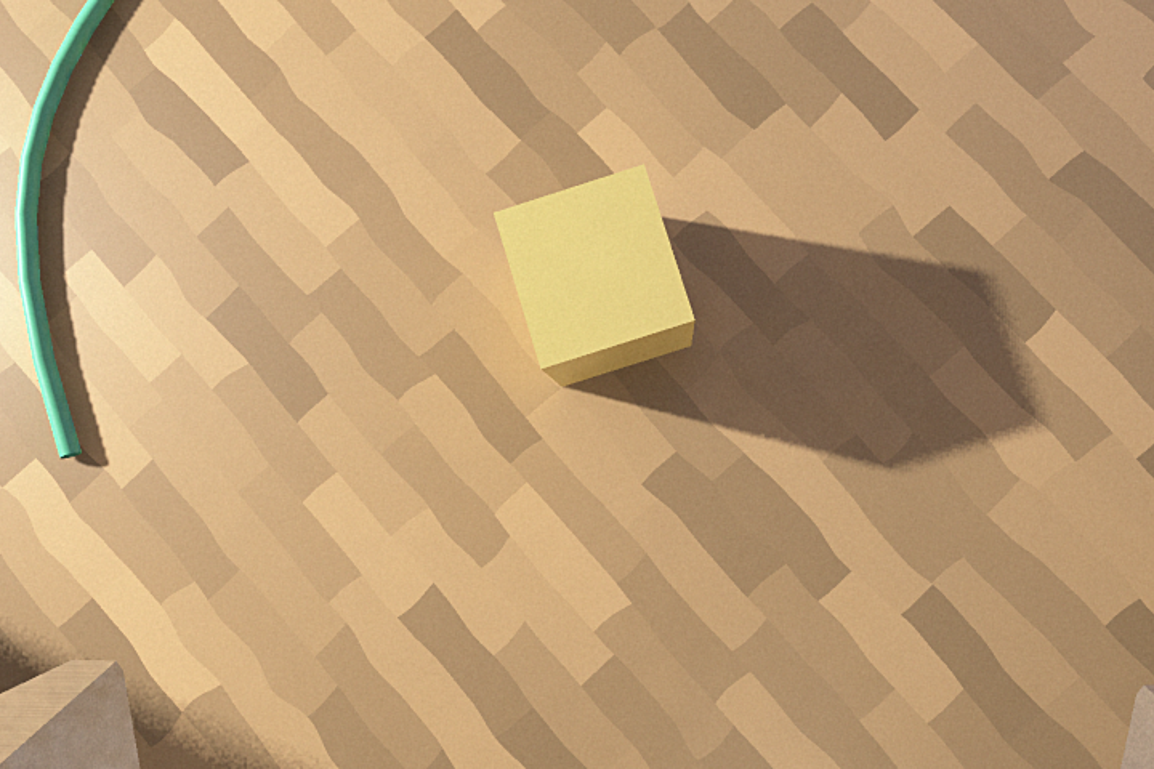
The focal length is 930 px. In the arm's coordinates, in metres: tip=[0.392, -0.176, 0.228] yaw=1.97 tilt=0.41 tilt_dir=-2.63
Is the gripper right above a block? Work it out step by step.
Block: at (597, 277)
Where the gripper would land: (657, 555)
Error right in the picture ≈ -0.019 m
Error up in the picture ≈ 0.082 m
Picture right, in the arm's axes = (cos(yaw), sin(yaw)) = (cos(1.97), sin(1.97)) = (-0.389, 0.921)
Picture up, in the arm's axes = (-sin(yaw), cos(yaw)) = (-0.921, -0.389)
Move = error right × picture right + error up × picture up = -0.019 × (-0.389, 0.921) + 0.082 × (-0.921, -0.389) = (-0.068, -0.049) m
New position = tip + move = (0.392, -0.176) + (-0.068, -0.049) = (0.324, -0.225) m
Distance to move = √((-0.068)² + (-0.049)²) = 0.084 m
Lined up (within 0.02 m)? 0.084 ≥ 0.02, so no
